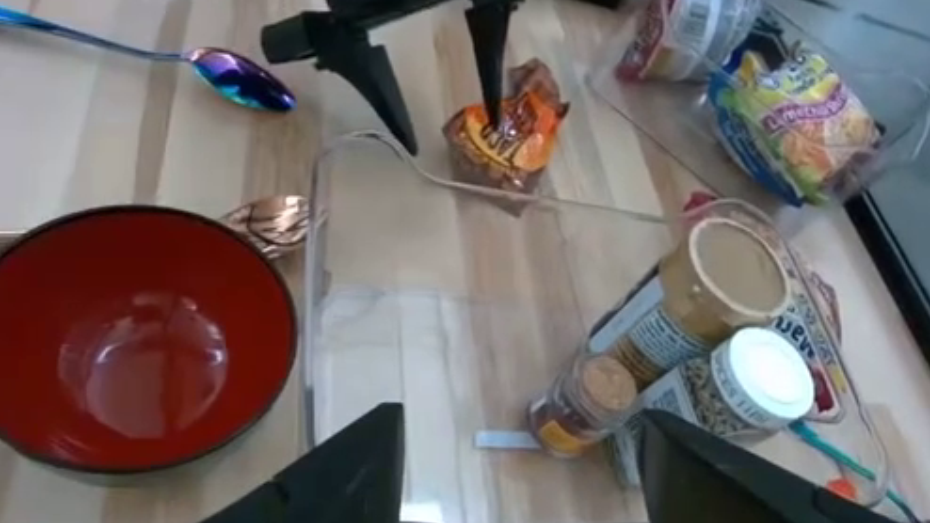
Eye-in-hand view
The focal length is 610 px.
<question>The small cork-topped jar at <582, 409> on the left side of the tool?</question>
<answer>No</answer>
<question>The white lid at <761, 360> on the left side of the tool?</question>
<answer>No</answer>
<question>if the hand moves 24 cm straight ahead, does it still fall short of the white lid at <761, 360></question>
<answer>No</answer>
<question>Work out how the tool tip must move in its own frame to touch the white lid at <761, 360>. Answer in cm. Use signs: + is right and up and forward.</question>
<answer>(11.9, -5.3, 15.2)</answer>
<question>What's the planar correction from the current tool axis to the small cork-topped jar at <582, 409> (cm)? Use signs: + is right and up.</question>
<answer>(4.6, -8.8)</answer>
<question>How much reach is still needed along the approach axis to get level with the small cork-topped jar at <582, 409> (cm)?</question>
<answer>17.2</answer>
